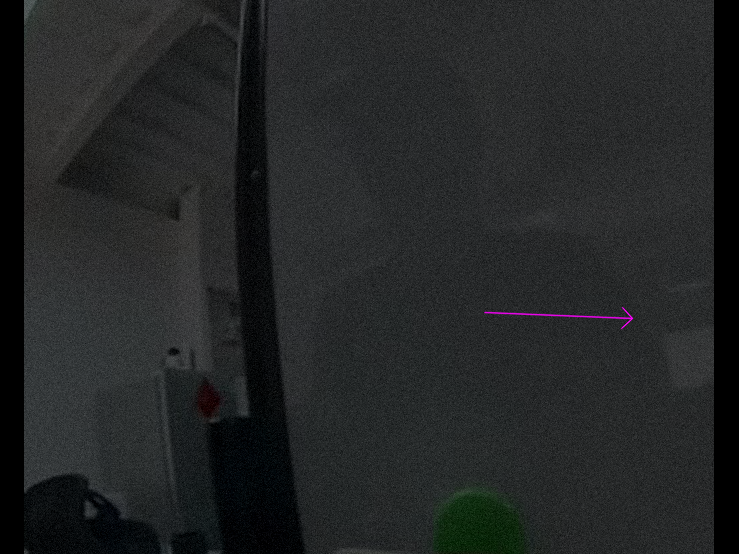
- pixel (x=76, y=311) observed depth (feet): 8
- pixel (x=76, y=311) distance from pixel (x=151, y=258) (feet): 2
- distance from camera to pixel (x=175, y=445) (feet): 6
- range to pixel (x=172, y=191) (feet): 11
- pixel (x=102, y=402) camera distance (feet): 7
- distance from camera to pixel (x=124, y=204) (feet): 9
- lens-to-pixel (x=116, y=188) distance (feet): 9
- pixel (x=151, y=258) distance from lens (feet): 9
